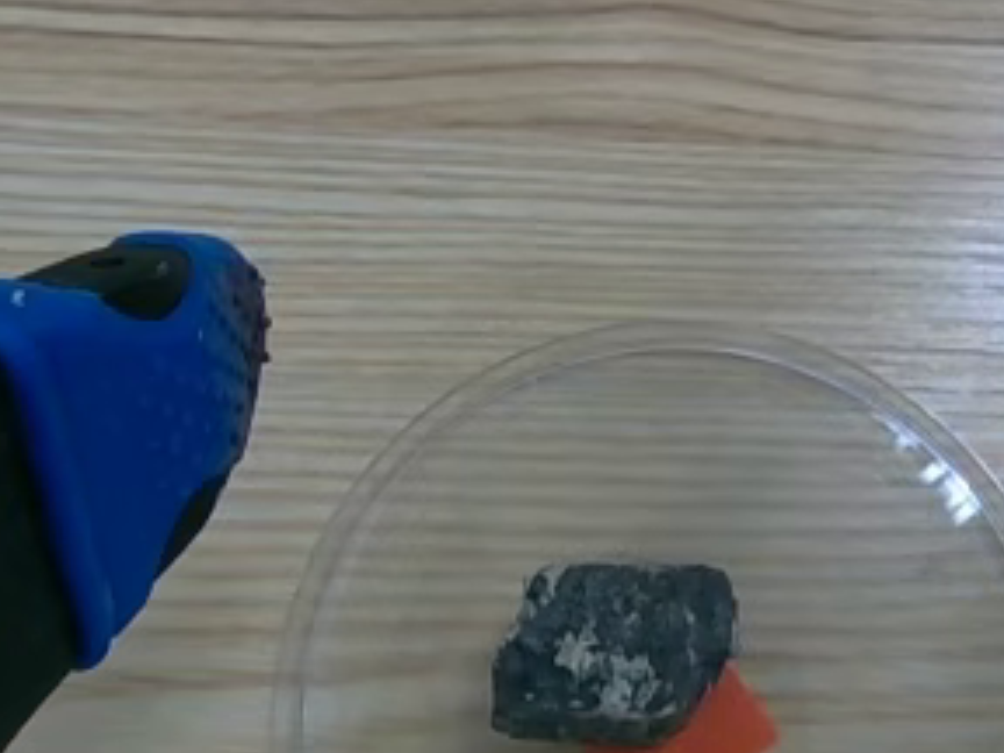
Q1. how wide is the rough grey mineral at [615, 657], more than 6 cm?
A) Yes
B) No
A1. B) No

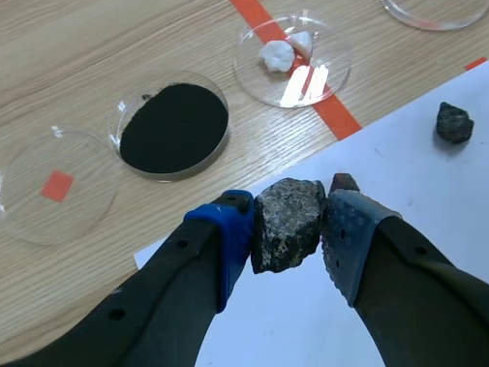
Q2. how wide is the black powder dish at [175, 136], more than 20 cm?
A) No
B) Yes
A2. A) No

